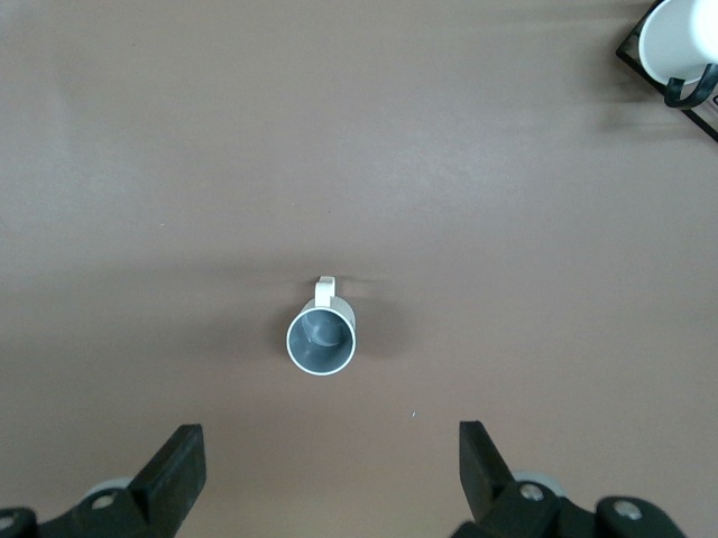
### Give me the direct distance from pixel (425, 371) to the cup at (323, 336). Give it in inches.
6.0 inches

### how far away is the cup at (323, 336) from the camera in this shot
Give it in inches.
23.6 inches

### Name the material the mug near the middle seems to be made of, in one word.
Ceramic

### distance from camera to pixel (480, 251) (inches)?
23.1 inches

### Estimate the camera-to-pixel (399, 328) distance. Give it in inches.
23.7 inches

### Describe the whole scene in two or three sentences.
A small white mug sits near the middle of a plain greyish-beige surface, with its handle pointing toward the top of the photo. Another white mug with a dark handle is partly visible on a black-edged rack or tray in the top right corner. Two dark gripper fingers reach in from the bottom edge.

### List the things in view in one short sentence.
There are two mugs, part of a black-edged rack or tray, and two dark gripper fingers on a plain surface.

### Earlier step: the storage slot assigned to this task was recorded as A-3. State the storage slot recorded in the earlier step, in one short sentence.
The recorded storage slot is A-3.

